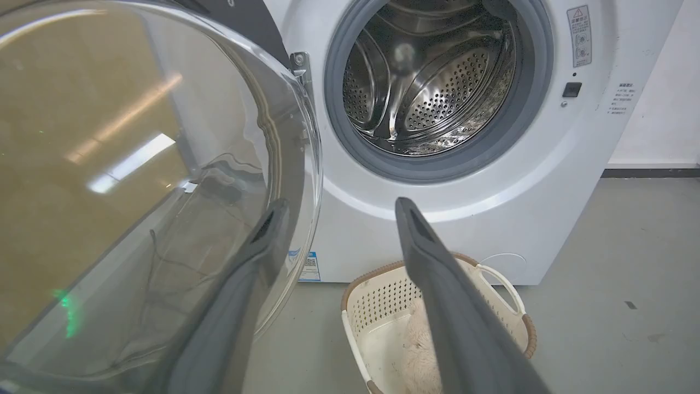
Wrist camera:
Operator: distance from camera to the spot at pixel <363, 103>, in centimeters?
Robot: It's about 83.3 cm away.
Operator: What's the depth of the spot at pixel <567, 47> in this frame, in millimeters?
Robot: Estimated at 372 mm.
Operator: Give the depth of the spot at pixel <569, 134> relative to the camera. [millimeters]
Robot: Approximately 441 mm.
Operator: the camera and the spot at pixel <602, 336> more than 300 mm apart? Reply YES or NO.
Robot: YES.
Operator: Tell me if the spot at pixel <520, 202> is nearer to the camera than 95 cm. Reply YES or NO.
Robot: YES.
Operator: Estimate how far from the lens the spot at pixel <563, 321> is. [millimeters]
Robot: Around 600 mm.
